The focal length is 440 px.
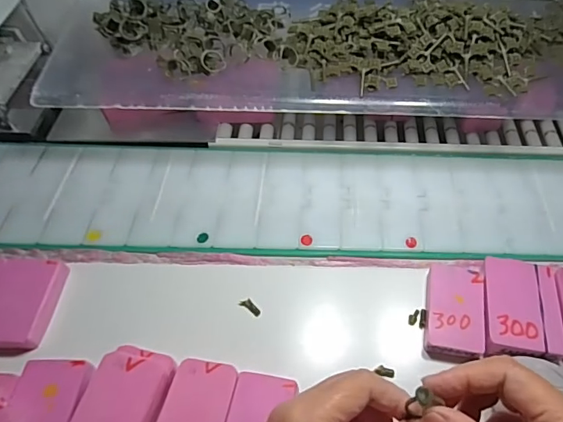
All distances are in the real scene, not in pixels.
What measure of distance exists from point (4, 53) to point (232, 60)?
0.304 metres

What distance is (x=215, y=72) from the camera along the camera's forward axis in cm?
39.8

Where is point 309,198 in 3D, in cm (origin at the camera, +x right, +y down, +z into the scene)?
(2.9, -1.3, 43.1)

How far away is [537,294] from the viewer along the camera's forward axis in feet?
1.127

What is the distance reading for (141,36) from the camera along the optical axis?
0.412 m

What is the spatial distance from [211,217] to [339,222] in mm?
119

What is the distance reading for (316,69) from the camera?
15.37 inches

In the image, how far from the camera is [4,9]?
0.484 m

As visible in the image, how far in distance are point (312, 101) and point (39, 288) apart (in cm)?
26.7

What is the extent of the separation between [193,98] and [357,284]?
19.54 inches

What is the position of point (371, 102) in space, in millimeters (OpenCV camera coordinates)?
(80, -97, 375)

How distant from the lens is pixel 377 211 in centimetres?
41.7

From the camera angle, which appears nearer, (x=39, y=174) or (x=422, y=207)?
(x=422, y=207)

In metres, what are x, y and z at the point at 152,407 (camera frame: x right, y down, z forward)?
(-0.083, 0.130, 0.325)

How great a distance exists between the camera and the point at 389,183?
16.98 inches

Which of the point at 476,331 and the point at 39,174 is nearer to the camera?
the point at 476,331

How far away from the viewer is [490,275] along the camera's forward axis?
0.358 m

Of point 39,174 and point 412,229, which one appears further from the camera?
point 39,174

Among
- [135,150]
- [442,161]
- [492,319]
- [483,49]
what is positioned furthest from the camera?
[135,150]

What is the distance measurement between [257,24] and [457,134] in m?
0.248

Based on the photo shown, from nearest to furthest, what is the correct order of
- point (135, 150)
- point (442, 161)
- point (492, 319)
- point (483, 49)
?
1. point (492, 319)
2. point (483, 49)
3. point (442, 161)
4. point (135, 150)

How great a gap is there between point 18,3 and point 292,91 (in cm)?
34.1

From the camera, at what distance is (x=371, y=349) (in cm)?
76.8
